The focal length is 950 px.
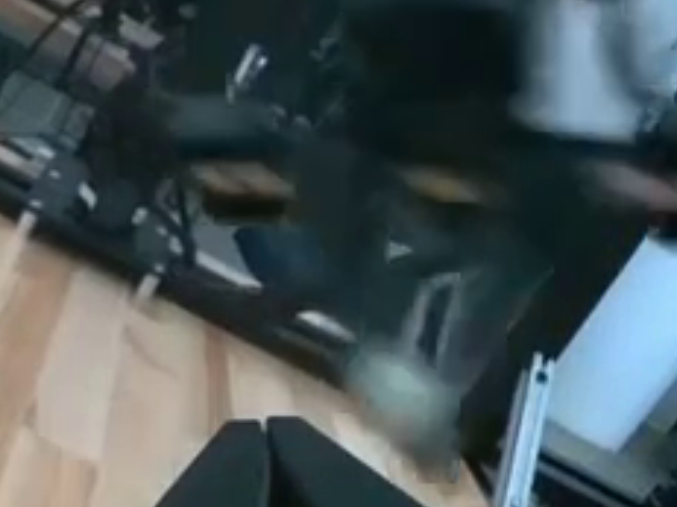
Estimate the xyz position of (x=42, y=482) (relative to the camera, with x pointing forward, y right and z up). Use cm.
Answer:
(42.5, -13.8, -10.7)

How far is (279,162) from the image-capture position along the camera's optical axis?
0.30m

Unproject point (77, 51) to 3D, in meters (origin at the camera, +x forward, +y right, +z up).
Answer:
(1.988, -0.559, 0.434)

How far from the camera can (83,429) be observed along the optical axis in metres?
0.49

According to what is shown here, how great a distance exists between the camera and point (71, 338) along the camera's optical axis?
582 millimetres

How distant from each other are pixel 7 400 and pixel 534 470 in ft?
1.47

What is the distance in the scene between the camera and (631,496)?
0.91 metres

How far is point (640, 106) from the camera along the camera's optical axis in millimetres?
287

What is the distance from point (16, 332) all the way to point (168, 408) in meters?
0.10

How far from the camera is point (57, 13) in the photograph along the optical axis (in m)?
2.04

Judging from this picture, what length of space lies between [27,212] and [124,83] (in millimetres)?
126

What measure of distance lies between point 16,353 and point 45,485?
12.2 cm

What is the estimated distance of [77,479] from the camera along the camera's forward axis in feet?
1.46

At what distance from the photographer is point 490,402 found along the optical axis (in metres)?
0.82

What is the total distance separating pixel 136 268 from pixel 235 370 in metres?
0.12

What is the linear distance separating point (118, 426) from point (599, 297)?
452mm

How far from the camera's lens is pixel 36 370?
0.52 m

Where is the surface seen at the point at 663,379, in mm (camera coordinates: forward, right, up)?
(4088, 1297, -517)
